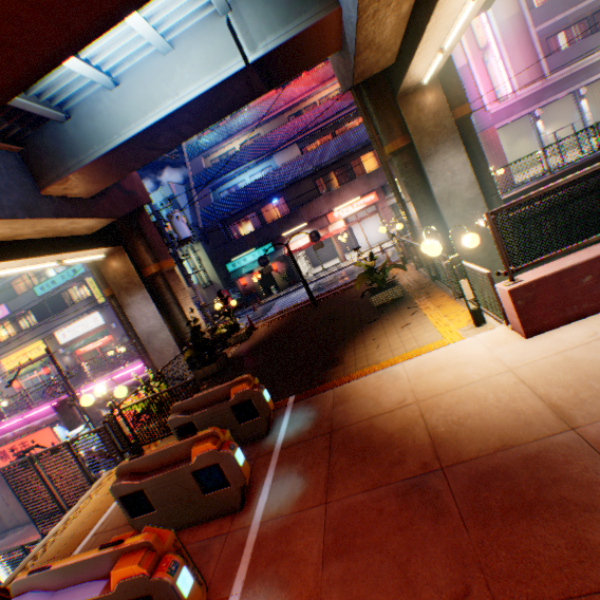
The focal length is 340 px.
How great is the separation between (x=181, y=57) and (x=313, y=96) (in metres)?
23.0

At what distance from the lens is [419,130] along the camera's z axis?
12.1 metres

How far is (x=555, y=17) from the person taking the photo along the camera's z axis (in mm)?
21197

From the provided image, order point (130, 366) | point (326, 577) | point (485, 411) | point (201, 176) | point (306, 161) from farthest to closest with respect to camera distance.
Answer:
point (201, 176) > point (306, 161) > point (130, 366) > point (485, 411) > point (326, 577)

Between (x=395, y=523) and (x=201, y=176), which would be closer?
(x=395, y=523)

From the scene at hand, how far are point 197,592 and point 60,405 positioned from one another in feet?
59.1

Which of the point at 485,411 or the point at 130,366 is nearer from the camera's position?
the point at 485,411

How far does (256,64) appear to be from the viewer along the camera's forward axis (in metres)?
8.55

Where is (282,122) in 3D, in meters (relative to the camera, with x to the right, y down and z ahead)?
(-1.50, -15.60, 29.08)

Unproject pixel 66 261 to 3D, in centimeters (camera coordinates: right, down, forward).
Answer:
(-866, -144, 1252)

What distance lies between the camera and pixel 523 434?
401cm

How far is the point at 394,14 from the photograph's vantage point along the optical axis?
24.7 feet

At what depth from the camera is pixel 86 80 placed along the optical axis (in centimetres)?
860

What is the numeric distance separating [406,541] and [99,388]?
7.86 metres

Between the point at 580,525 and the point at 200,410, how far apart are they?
5.89m

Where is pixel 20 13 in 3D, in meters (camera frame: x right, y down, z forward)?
(-3.89, -4.00, 4.59)

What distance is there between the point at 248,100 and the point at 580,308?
10.0 metres

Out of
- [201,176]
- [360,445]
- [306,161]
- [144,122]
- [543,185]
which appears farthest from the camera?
[201,176]

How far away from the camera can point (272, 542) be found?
425 cm

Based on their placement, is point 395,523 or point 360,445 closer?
point 395,523

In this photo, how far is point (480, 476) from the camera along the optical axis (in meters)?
3.77

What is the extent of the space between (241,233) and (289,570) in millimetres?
26361

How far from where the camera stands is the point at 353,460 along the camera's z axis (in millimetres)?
4949
